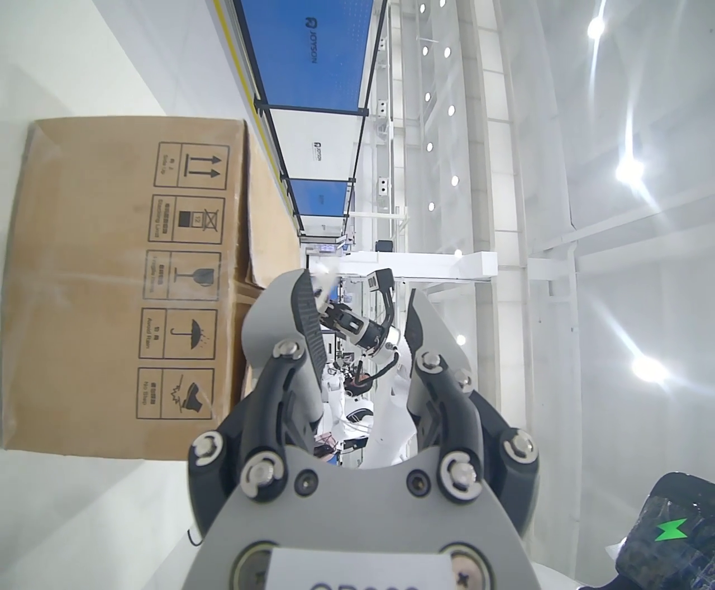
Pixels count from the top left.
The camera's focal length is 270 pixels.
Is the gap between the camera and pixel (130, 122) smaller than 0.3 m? Yes
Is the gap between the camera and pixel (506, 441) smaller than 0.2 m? Yes
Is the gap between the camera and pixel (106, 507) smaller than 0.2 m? No
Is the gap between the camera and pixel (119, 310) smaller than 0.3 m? Yes
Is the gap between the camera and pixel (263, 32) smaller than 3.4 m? Yes
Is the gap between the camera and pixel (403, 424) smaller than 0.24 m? No
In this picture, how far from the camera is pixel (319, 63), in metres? 2.24 m
